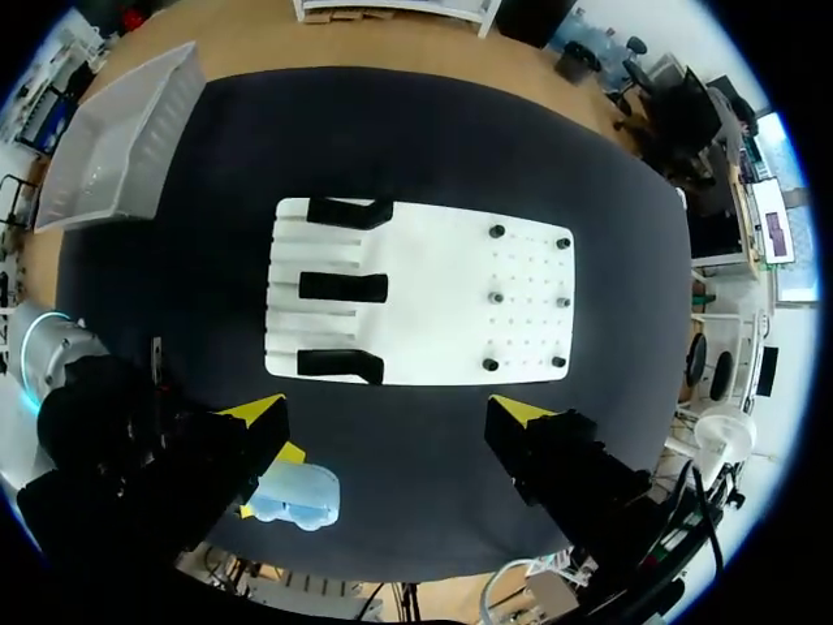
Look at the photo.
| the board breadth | 15.9 cm. |
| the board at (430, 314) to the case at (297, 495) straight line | 17.4 cm. |
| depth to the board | 23.2 cm. |
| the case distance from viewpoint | 8.9 cm. |
